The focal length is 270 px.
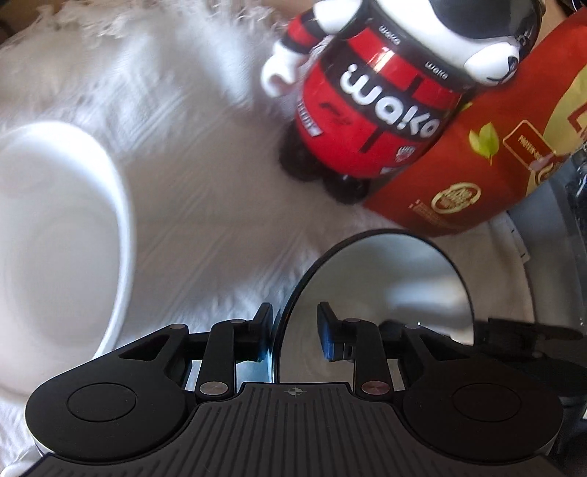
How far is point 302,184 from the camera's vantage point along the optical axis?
230 mm

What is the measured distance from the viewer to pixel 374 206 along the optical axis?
24.0 cm

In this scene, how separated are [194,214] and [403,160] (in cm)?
14.8

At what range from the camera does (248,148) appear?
0.21m

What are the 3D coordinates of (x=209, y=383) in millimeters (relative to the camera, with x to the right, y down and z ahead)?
(-22, 36, 62)

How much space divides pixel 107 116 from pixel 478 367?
0.24m

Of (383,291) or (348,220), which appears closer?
(383,291)

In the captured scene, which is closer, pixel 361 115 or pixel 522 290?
pixel 361 115

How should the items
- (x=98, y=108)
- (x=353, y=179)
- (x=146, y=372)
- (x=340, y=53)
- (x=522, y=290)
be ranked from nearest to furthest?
(x=146, y=372) < (x=340, y=53) < (x=98, y=108) < (x=353, y=179) < (x=522, y=290)

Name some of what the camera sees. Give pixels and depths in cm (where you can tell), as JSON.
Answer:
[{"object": "plain white bowl", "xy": [59, 235], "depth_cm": 14.2}, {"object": "white lace cloth", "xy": [206, 206]}]

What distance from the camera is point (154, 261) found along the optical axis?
0.17 m

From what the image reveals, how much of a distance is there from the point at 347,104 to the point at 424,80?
4.6 centimetres

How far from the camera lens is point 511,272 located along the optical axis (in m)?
0.28

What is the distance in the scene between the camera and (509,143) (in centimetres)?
12.8

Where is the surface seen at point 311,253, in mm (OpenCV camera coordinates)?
(13, 9, 210)

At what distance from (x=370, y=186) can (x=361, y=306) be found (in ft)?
0.34

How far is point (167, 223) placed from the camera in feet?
0.57

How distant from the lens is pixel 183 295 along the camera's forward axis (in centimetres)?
16.8
